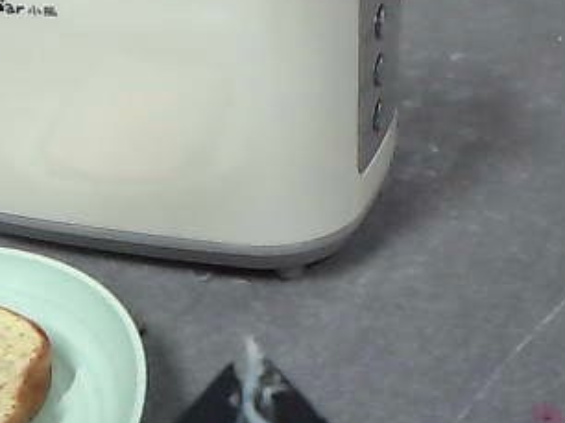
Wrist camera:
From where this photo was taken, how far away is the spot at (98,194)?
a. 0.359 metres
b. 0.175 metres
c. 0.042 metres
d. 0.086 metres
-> a. 0.359 metres
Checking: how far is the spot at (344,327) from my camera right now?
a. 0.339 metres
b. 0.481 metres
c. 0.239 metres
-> a. 0.339 metres
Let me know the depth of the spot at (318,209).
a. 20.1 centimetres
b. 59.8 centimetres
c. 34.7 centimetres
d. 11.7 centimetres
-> c. 34.7 centimetres
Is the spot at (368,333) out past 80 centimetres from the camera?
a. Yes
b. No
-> b. No
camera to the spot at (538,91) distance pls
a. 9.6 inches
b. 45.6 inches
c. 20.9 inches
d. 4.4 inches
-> c. 20.9 inches
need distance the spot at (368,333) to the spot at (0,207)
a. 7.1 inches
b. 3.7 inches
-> a. 7.1 inches
